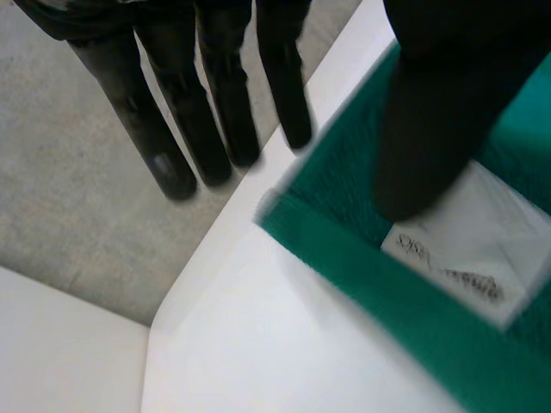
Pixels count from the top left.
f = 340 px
### Camera-to-point at <190, 205> range?
Approx. 55.0 cm

### Which of the point at <92, 335> and the point at <191, 209> is at the front, depth-wise?
The point at <92, 335>

### Tell me how far into the scene the point at <307, 67> sits, measured from the camera.
Approx. 55.0 cm

### Find the depth of the point at <102, 163>.
Approx. 49.8 cm

### Please tell me the depth of the point at <151, 316> as seen from the camera.
Approx. 57.5 cm

